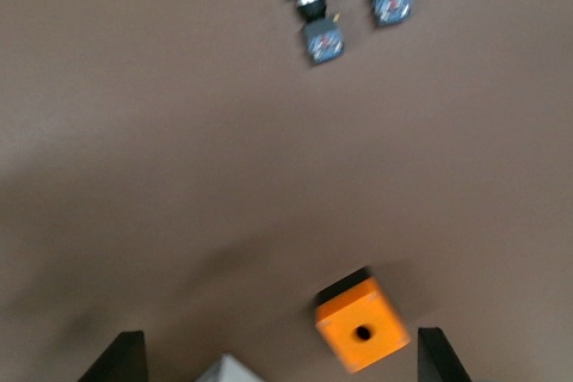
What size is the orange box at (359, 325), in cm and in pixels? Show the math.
True size ~ 9.7 cm
Endpoints: (334, 283), (379, 358)
Apparent size = sqrt((379 - 334)**2 + (358 - 283)**2) = 87 px
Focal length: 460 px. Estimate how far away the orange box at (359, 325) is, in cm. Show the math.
Distance = focal length * true size / apparent size = 460 * 9.7 / 87 = 51.3 cm
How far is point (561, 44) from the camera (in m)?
0.493
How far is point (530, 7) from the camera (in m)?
0.484
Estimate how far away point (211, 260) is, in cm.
55.3
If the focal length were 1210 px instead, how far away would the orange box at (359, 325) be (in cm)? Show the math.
Distance = focal length * true size / apparent size = 1210 * 9.7 / 87 = 134.9 cm
